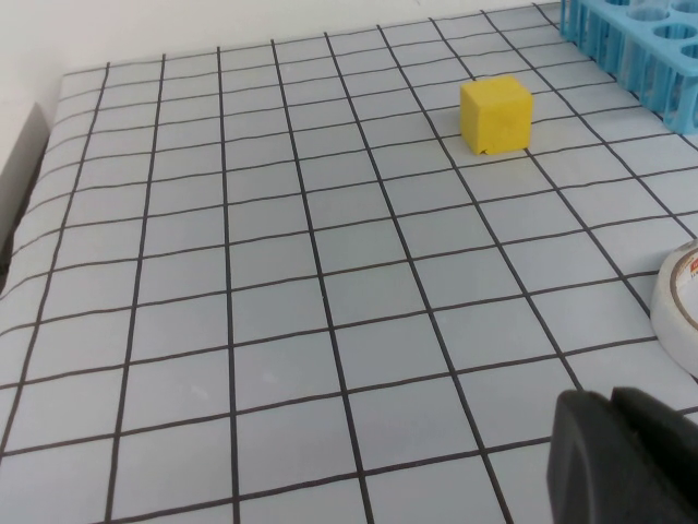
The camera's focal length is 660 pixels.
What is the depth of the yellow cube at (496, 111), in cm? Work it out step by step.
True span ~ 5.1 cm
Edge pixels: (496, 78), (496, 153)
Span in the image = 153 - 78 = 75 px
Depth = focal length * true span / span in the image = 660 * 5.1 / 75 = 44.9 cm
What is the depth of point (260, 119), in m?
0.532
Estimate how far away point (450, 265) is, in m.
0.371
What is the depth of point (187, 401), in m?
0.310
